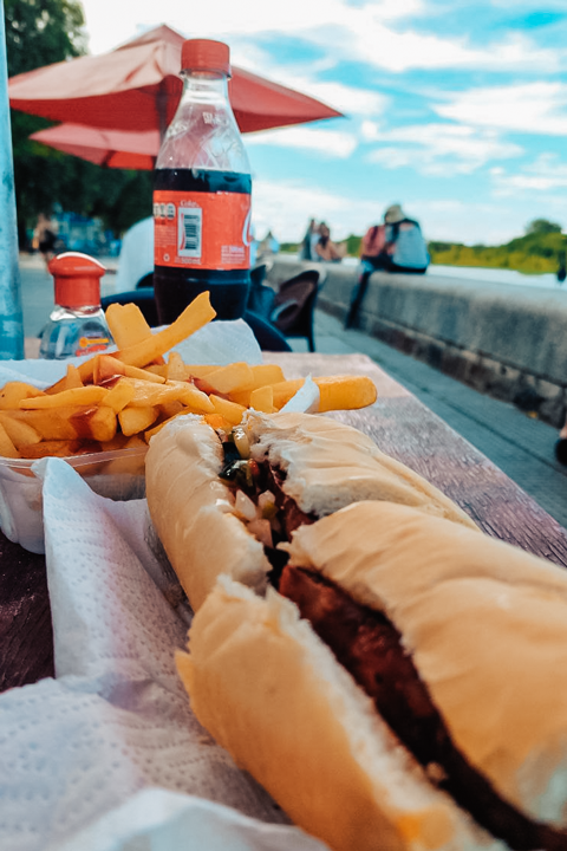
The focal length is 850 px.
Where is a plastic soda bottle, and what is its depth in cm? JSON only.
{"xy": [203, 193], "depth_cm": 54.6}
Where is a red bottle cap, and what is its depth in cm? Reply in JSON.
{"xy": [77, 279], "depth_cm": 50.1}
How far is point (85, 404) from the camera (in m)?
0.391
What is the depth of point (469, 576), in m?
0.271
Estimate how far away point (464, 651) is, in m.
0.254
